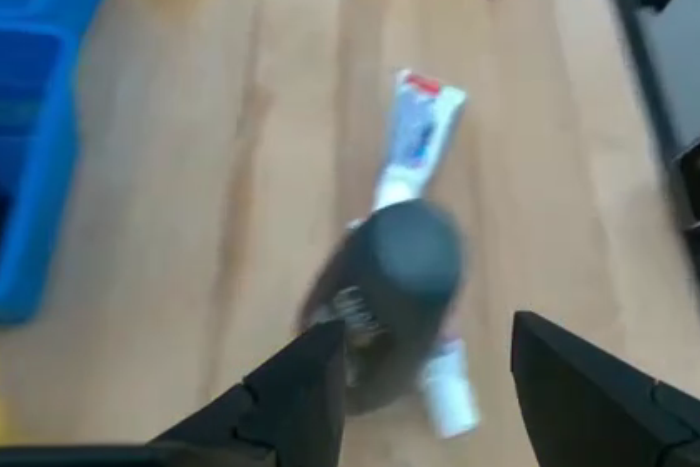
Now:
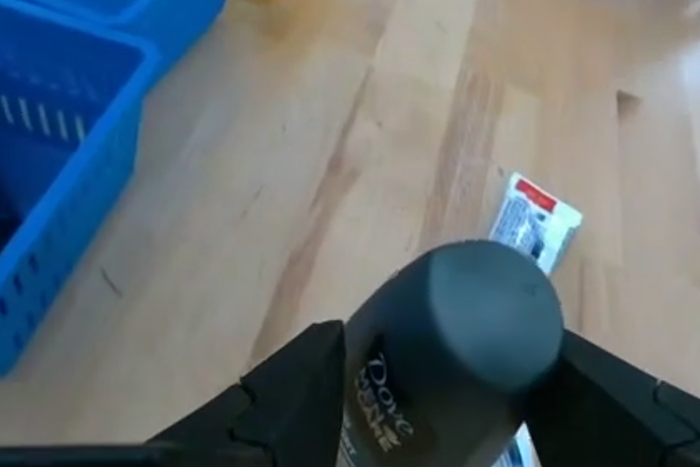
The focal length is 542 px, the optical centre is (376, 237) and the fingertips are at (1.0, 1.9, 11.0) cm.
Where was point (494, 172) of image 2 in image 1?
[385, 72]
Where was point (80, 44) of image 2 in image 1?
[5, 42]
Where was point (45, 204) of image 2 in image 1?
[31, 185]
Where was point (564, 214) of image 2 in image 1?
[449, 95]
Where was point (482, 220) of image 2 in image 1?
[383, 115]
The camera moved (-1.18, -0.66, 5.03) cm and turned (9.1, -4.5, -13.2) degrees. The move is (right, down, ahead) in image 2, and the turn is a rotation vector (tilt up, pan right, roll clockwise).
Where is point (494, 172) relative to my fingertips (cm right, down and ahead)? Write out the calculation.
Same point in image 1: (385, 72)
Lens distortion: small
With the camera's turn undone = (385, 72) rotated by (-9.1, 4.5, 13.2) degrees = (453, 172)
Parallax in x = 453 - 494 = -41 px
Pixels from centre = 453 - 376 = 77 px
Depth = (focal length * move right - pixels from centre * move ahead) / parallax = (542 * (-1.18) - 77 * 5.03) / (-41) = (-639.56 - 387.31) / (-41) = -1026.87 / (-41) = 25.0 cm
Right of the camera = (x - centre x) * depth / focal length = (494 - 376) * 25.0 / 542 = 5.4 cm
Down from the camera = (y - centre y) * depth / focal length = (172 - 237) * 25.0 / 542 = -3.0 cm
From the fingertips = (right, down, depth) - fingertips = (5.4, -3.0, 25.0) - (1.0, 1.9, 11.0) = (4.4, -4.9, 14.0) cm
Would closing now pinch that exact spot? no
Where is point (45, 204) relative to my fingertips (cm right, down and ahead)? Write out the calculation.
Same point in image 1: (31, 185)
Lens distortion: small
With the camera's turn undone = (31, 185) rotated by (-9.1, 4.5, 13.2) degrees = (102, 203)
Parallax in x = 102 - 45 = 57 px
Pixels from centre = 102 - 376 = -274 px
Depth = (focal length * move right - pixels from centre * move ahead) / parallax = (542 * (-1.18) - (-274) * 5.03) / 57 = (-639.56 - (-1378.22)) / 57 = 738.66 / 57 = 13.0 cm
Right of the camera = (x - centre x) * depth / focal length = (45 - 376) * 13.0 / 542 = -7.9 cm
Down from the camera = (y - centre y) * depth / focal length = (204 - 237) * 13.0 / 542 = -0.8 cm
From the fingertips = (right, down, depth) - fingertips = (-7.9, -0.8, 13.0) - (1.0, 1.9, 11.0) = (-8.9, -2.7, 2.0) cm
Would closing now pinch that exact spot? no
